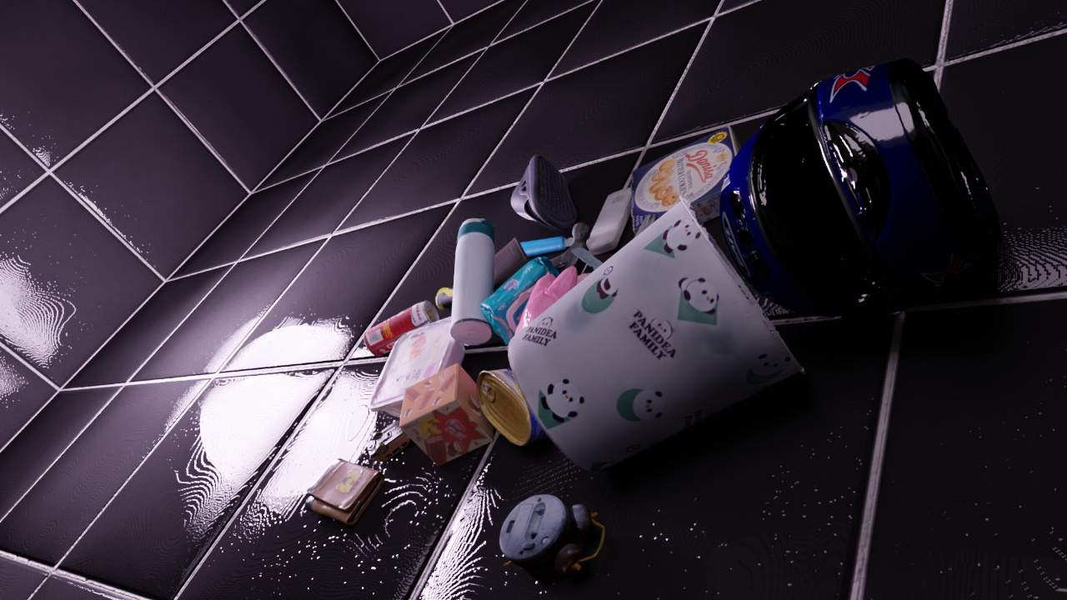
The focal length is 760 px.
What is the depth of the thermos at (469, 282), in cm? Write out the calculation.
Opposite edges: (475, 218), (470, 346)
Actual size across the view ≈ 20.9 cm
Apparent size = √((475 - 470)² + (346 - 218)²) = 128 px
Depth = focal length · actual size / apparent size = 760 · 20.9 / 128 = 124.1 cm
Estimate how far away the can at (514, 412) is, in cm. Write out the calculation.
Opposite edges: (485, 370), (526, 445)
Actual size across the view ≈ 11.1 cm
Apparent size = √((526 - 485)² + (445 - 370)²) = 85 px
Depth = focal length · actual size / apparent size = 760 · 11.1 / 85 = 99.2 cm
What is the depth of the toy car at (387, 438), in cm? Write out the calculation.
Opposite edges: (371, 458), (407, 435)
Actual size across the view ≈ 6.4 cm
Apparent size = √((407 - 371)² + (458 - 435)²) = 43 px
Depth = focal length · actual size / apparent size = 760 · 6.4 / 43 = 113.1 cm
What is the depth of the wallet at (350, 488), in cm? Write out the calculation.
Opposite edges: (361, 465), (326, 516)
Actual size across the view ≈ 9.2 cm
Apparent size = √((361 - 326)² + (516 - 465)²) = 62 px
Depth = focal length · actual size / apparent size = 760 · 9.2 / 62 = 112.8 cm
